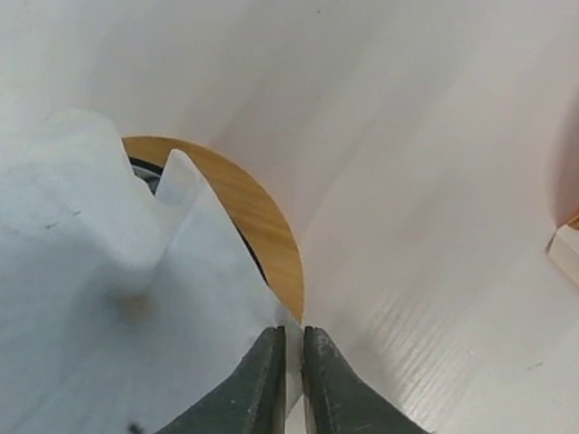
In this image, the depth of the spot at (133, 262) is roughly 7 in.
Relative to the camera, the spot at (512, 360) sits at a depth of 15 in.
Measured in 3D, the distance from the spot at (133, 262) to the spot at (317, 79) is 9 in.
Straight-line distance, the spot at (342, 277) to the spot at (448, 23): 7 in.
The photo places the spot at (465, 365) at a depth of 15 in.
